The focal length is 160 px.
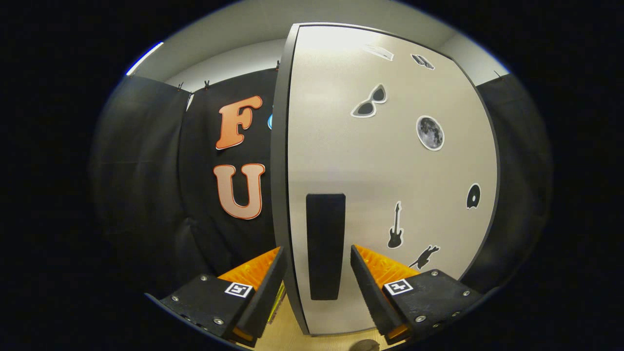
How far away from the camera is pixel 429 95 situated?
0.14 metres

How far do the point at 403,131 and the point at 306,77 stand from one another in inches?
5.13

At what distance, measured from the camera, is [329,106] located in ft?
0.49

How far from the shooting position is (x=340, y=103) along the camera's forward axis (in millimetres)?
148

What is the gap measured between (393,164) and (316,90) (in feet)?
0.40

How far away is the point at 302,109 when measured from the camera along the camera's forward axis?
150 mm

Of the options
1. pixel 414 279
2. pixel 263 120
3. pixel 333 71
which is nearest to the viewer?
pixel 414 279

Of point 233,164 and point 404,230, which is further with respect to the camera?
point 233,164

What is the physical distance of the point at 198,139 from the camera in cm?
70.1

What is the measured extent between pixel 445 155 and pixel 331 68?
0.18 metres

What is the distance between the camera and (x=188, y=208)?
2.331ft

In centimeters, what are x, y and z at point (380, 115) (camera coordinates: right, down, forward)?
(6.9, -8.1, 14.7)

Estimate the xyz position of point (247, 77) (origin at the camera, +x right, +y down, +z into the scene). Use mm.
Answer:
(-408, -713, 692)

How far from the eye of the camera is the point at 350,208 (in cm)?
15.5

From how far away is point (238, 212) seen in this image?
0.70 meters

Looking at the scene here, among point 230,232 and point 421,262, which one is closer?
point 421,262

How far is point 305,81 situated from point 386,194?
169 mm
